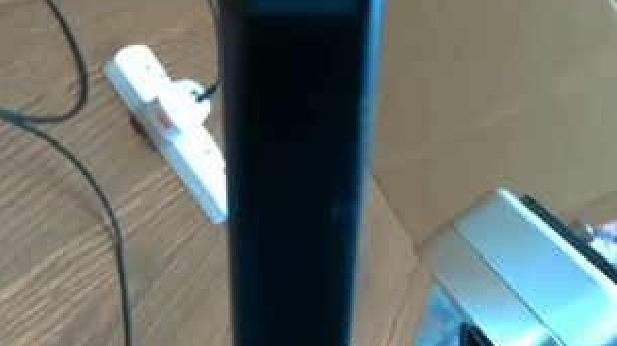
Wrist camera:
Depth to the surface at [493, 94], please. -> 37.2 inches.
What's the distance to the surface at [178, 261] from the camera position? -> 25.4 inches.
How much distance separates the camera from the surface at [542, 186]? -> 37.8 inches.
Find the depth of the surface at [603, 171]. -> 36.6 inches.
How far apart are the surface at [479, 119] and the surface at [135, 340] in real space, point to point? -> 23.8 inches.
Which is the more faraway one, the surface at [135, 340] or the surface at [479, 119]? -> The surface at [479, 119].
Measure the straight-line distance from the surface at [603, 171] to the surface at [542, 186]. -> 3.3 inches.
